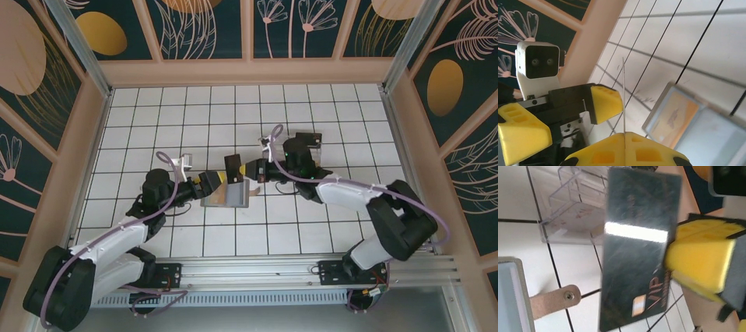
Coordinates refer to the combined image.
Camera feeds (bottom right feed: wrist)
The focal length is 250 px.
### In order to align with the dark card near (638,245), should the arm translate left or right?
Right.

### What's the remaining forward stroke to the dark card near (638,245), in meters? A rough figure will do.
Roughly 0.05 m.

